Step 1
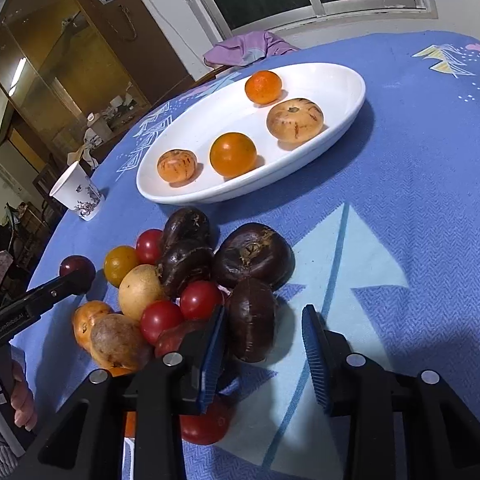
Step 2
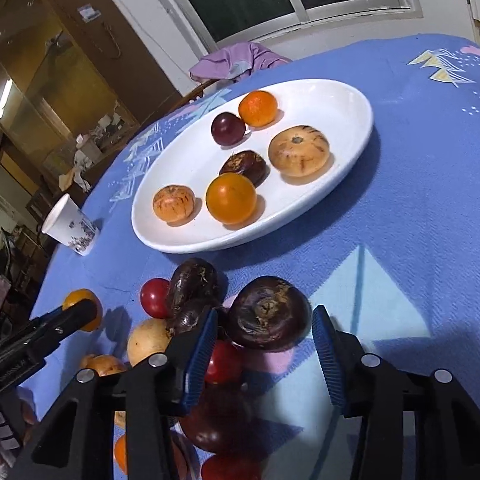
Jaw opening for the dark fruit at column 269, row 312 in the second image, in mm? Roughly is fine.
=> 44 millimetres
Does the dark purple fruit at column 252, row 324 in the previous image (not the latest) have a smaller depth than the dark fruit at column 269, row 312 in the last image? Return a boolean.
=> True
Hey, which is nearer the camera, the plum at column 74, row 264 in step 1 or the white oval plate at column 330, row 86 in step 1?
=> The plum
